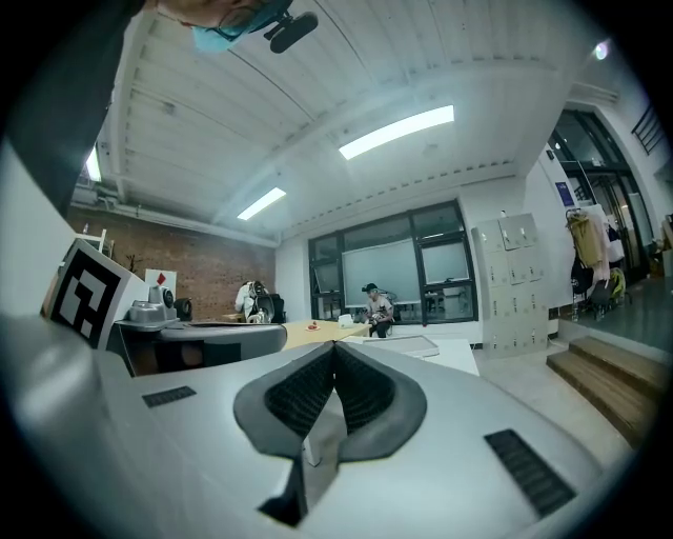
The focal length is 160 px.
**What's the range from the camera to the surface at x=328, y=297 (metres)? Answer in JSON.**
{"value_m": 3.80}

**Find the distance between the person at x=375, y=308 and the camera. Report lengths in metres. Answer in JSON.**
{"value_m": 2.61}

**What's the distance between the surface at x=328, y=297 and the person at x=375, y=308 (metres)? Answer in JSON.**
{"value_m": 1.47}

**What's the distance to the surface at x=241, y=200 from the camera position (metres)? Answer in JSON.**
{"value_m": 2.58}

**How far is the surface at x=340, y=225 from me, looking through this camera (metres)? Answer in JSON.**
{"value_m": 3.52}

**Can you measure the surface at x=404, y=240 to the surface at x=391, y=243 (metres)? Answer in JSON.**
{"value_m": 0.26}

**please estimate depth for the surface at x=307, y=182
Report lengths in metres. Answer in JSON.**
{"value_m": 2.39}

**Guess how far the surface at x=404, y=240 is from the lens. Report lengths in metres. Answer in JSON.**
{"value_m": 2.92}

